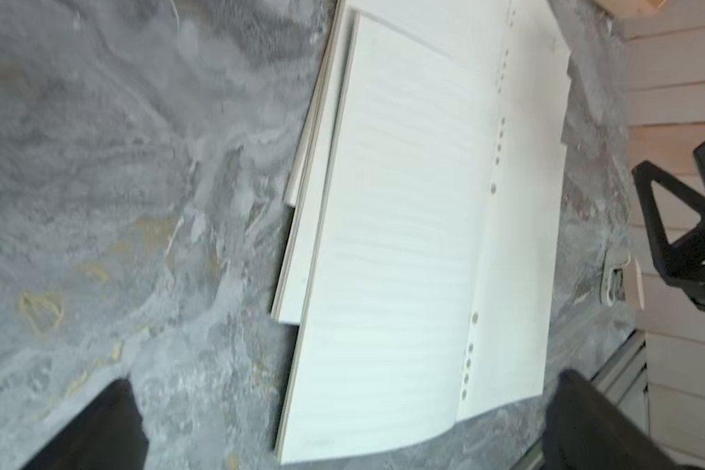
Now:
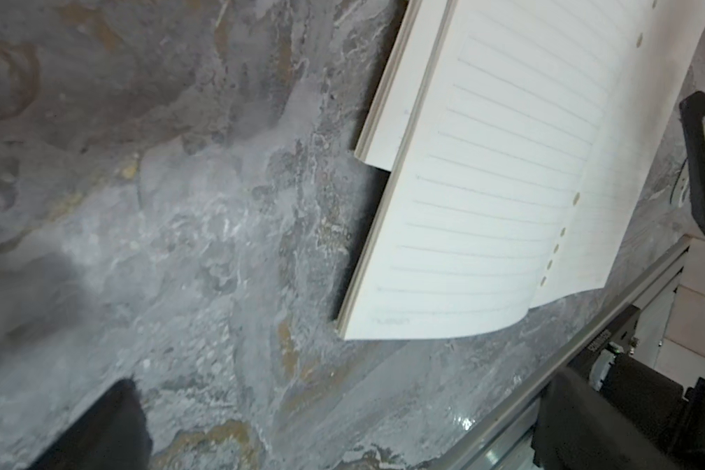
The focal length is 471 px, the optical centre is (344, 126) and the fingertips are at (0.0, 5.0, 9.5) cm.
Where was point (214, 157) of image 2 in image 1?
[170, 336]
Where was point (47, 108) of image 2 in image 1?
[69, 324]
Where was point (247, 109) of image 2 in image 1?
[190, 300]
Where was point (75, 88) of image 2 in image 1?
[84, 309]
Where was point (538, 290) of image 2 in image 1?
[461, 402]
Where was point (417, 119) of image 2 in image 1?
[313, 284]
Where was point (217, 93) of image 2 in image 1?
[170, 294]
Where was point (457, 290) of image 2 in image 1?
[376, 409]
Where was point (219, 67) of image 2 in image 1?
[170, 277]
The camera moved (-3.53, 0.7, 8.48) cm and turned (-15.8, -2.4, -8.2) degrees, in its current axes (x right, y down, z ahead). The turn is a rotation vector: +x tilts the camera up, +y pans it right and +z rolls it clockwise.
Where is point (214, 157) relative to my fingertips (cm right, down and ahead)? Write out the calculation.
Same point in image 1: (170, 336)
Lens distortion: small
With the camera's turn undone = (170, 336) rotated by (15.8, 2.4, 8.2) degrees = (187, 170)
Parallax in x = 187 - 214 = -27 px
Pixels from centre = 187 - 344 = -157 px
Depth = (focal length * move right - pixels from centre * move ahead) / parallax = (471 * (-3.53) - (-157) * 8.48) / (-27) = (-1662.63 - (-1331.36)) / (-27) = -331.27 / (-27) = 12.3 cm
Right of the camera = (x - centre x) * depth / focal length = (214 - 344) * 12.3 / 471 = -3.4 cm
Down from the camera = (y - centre y) * depth / focal length = (157 - 126) * 12.3 / 471 = 0.8 cm
Offset = (right, down, depth) - fingertips = (-3.4, 0.8, 12.3) - (0.0, 5.0, 9.5) = (-3.4, -4.2, 2.8) cm
Would closing now pinch that exact spot? no
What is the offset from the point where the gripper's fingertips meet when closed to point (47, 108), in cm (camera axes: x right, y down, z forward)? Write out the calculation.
Same point in image 1: (69, 324)
Lens distortion: small
With the camera's turn undone = (69, 324) rotated by (15.8, 2.4, 8.2) degrees = (96, 146)
Parallax in x = 96 - 47 = 49 px
Pixels from centre = 96 - 344 = -248 px
Depth = (focal length * move right - pixels from centre * move ahead) / parallax = (471 * (-3.53) - (-248) * 8.48) / 49 = (-1662.63 - (-2103.04)) / 49 = 440.41 / 49 = 9.0 cm
Right of the camera = (x - centre x) * depth / focal length = (47 - 344) * 9.0 / 471 = -5.7 cm
Down from the camera = (y - centre y) * depth / focal length = (108 - 126) * 9.0 / 471 = -0.3 cm
Offset = (right, down, depth) - fingertips = (-5.7, -0.3, 9.0) - (0.0, 5.0, 9.5) = (-5.7, -5.3, -0.5) cm
Would closing now pinch that exact spot? no
